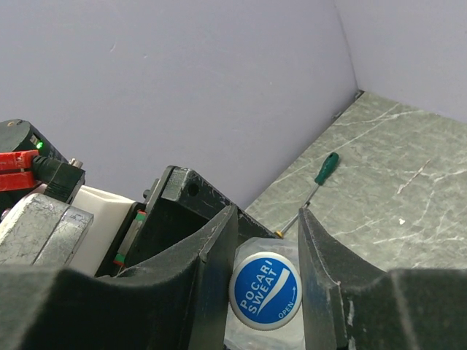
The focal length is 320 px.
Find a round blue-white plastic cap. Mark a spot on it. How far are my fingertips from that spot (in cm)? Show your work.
Where the fingertips would meet: pixel (267, 213), depth ≈ 14.9 cm
Round blue-white plastic cap: pixel (265, 282), depth ≈ 12.5 cm
Forward = object depth - fingertip depth = 12.5 - 14.9 = -2.4 cm
Right of the fingertips ≈ 0.0 cm
Down from the fingertips ≈ 2.4 cm
Distance = √(forward² + right² + down²) = √((-2.4)² + 0.0² + 2.4²) = 3.4 cm
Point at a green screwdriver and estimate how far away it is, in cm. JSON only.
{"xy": [330, 163], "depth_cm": 75.0}
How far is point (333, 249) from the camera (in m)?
0.09
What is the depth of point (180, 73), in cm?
60.5
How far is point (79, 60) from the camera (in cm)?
50.8
